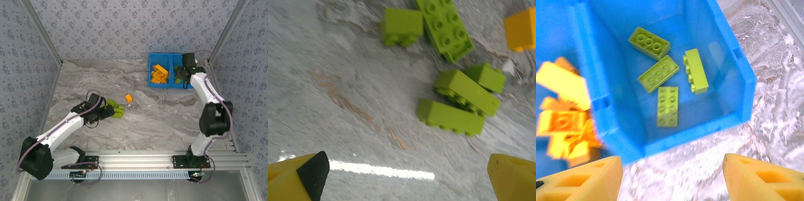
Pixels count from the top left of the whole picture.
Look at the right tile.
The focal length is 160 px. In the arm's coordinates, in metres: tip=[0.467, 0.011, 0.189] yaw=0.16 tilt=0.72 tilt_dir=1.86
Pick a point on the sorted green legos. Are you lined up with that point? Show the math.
Sorted green legos: pixel (658, 74)
Spot straight below the gripper: (684, 152)
Error right in the picture ≈ -0.037 m
Error up in the picture ≈ 0.124 m
Picture right, in the arm's axes = (cos(yaw), sin(yaw)) = (cos(0.16), sin(0.16)) = (0.987, 0.159)
Picture up, in the arm's axes = (-sin(yaw), cos(yaw)) = (-0.159, 0.987)
Move = error right × picture right + error up × picture up = -0.037 × (0.987, 0.159) + 0.124 × (-0.159, 0.987) = (-0.056, 0.117) m
Goal = tip + move = (0.467, 0.011) + (-0.056, 0.117) = (0.411, 0.128) m
Distance to move = √((-0.056)² + 0.117²) = 0.130 m
Lined up (within 0.02 m)? 0.130 ≥ 0.02, so no
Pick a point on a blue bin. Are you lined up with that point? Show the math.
Blue bin: pixel (733, 71)
Spot straight below the gripper: (684, 152)
Error right in the picture ≈ 0.061 m
Error up in the picture ≈ 0.086 m
Picture right, in the arm's axes = (cos(yaw), sin(yaw)) = (cos(0.16), sin(0.16)) = (0.987, 0.159)
Picture up, in the arm's axes = (-sin(yaw), cos(yaw)) = (-0.159, 0.987)
Move = error right × picture right + error up × picture up = 0.061 × (0.987, 0.159) + 0.086 × (-0.159, 0.987) = (0.047, 0.095) m
Goal = tip + move = (0.467, 0.011) + (0.047, 0.095) = (0.514, 0.106) m
Distance to move = √(0.047² + 0.095²) = 0.106 m
Lined up (within 0.02 m)? 0.106 ≥ 0.02, so no
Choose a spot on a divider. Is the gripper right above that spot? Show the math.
Divider: pixel (590, 75)
Spot straight below the gripper: (684, 152)
Error right in the picture ≈ -0.090 m
Error up in the picture ≈ 0.082 m
Picture right, in the arm's axes = (cos(yaw), sin(yaw)) = (cos(0.16), sin(0.16)) = (0.987, 0.159)
Picture up, in the arm's axes = (-sin(yaw), cos(yaw)) = (-0.159, 0.987)
Move = error right × picture right + error up × picture up = -0.090 × (0.987, 0.159) + 0.082 × (-0.159, 0.987) = (-0.102, 0.067) m
Goal = tip + move = (0.467, 0.011) + (-0.102, 0.067) = (0.365, 0.078) m
Distance to move = √((-0.102)² + 0.067²) = 0.122 m
Lined up (within 0.02 m)? 0.122 ≥ 0.02, so no
